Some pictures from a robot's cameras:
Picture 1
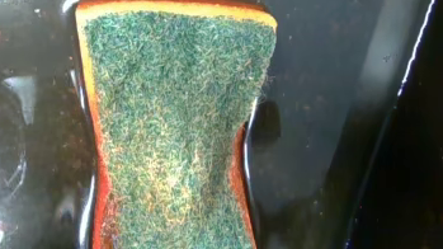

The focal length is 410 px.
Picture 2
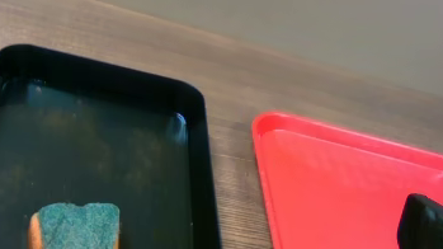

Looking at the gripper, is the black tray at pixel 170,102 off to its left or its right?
Left

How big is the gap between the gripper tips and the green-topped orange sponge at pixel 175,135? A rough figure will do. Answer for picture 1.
Roughly 3 cm

